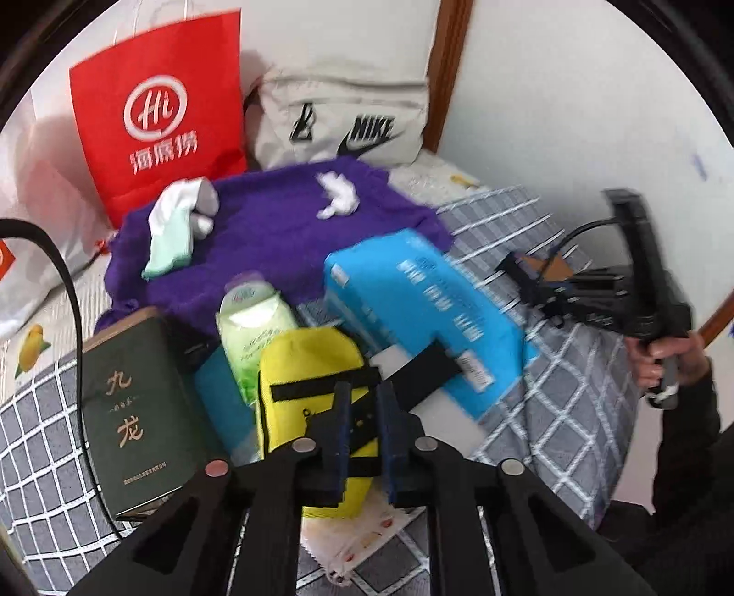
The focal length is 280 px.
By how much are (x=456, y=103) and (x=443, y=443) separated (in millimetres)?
781

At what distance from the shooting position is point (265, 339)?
0.187 m

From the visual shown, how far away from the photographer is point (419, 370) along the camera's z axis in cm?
15.3

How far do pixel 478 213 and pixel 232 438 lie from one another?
1.340 feet

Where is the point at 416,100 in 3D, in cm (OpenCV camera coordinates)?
(10.1, -40.6, 40.1)

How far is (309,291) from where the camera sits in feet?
0.776

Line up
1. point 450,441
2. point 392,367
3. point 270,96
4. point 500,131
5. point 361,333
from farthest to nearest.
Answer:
point 500,131 > point 270,96 > point 361,333 > point 392,367 > point 450,441

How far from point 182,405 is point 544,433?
10.63 inches

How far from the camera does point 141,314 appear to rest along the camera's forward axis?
146mm

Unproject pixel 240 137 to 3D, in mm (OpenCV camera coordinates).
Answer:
(-166, -247, 298)

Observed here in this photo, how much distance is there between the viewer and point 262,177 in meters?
0.325

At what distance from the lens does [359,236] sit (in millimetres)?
306

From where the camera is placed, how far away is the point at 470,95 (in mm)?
494

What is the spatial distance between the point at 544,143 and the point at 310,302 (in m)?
0.612

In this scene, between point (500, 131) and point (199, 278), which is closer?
point (199, 278)

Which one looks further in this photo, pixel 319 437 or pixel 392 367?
pixel 392 367

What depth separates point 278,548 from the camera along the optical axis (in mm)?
40

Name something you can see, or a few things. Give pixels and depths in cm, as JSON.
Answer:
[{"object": "blue tissue pack", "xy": [422, 316], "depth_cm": 18.0}, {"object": "green book", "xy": [133, 413], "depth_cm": 10.9}, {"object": "yellow pouch", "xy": [312, 394], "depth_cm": 13.3}, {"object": "pale green wipes pack", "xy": [255, 329], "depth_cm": 18.9}]
